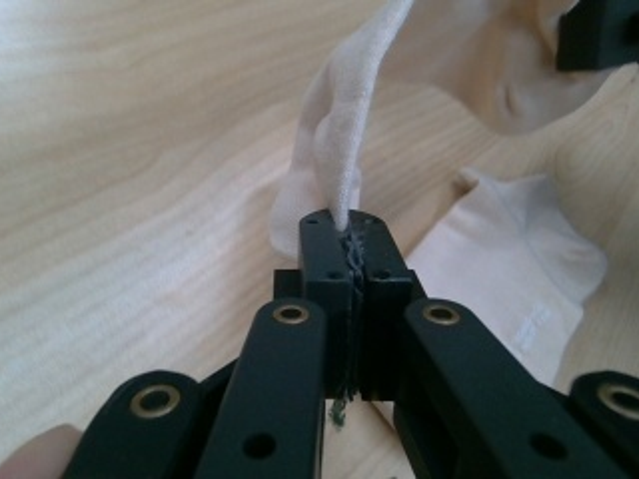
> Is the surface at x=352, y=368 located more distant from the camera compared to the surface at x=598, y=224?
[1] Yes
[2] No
2
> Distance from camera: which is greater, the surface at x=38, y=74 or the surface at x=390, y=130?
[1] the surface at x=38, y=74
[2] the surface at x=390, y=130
2
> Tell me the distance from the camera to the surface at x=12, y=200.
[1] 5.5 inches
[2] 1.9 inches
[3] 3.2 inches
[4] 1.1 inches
1
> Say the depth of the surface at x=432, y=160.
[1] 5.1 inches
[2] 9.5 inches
2
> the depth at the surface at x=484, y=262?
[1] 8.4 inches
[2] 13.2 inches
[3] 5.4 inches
1
